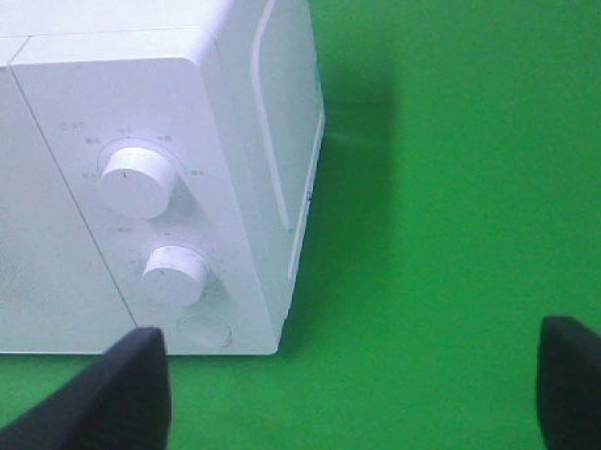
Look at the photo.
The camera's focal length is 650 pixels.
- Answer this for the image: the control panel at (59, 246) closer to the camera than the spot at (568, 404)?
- no
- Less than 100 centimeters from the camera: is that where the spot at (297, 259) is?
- yes
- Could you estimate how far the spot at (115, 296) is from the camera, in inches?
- Estimated at 16.9 inches.
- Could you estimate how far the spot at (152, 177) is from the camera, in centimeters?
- The camera is 33.2 centimeters from the spot at (152, 177).
